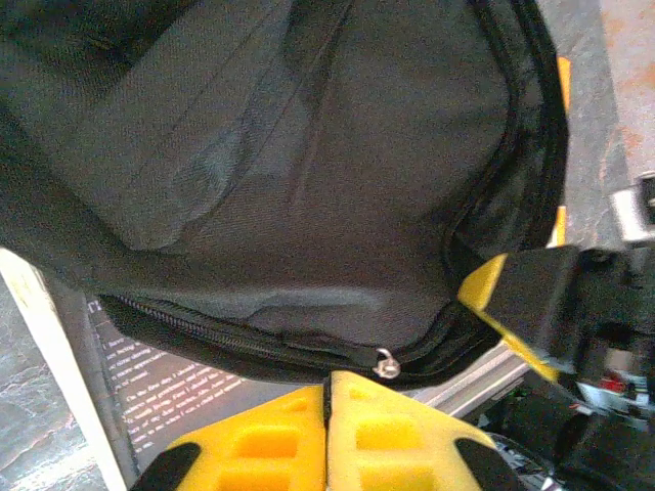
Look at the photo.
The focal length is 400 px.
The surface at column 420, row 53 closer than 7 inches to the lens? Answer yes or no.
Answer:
no
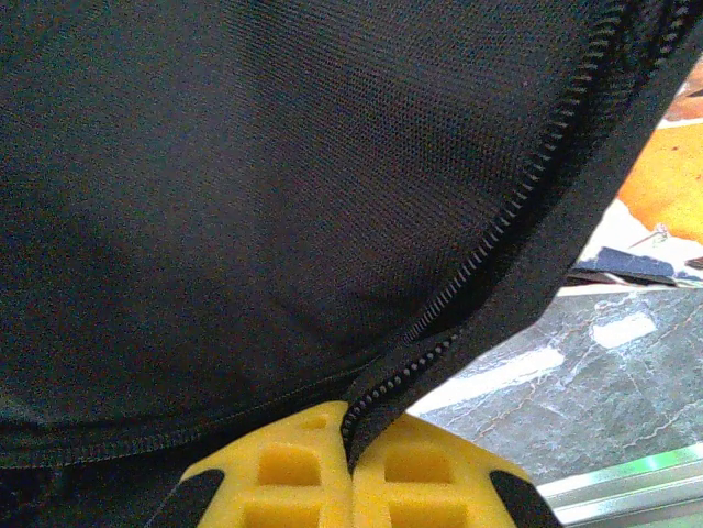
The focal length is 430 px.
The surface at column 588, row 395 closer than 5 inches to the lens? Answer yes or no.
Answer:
no
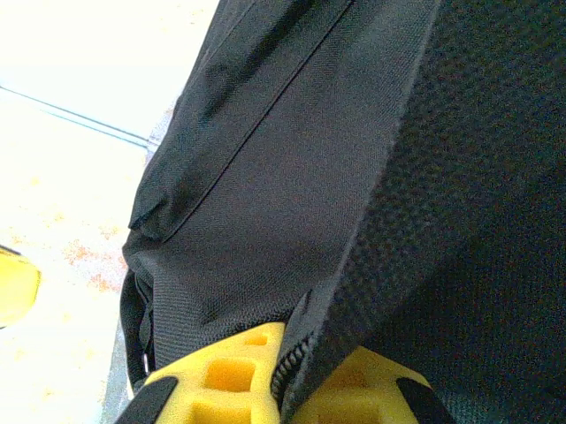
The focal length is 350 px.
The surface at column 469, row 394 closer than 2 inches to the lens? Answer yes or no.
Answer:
no
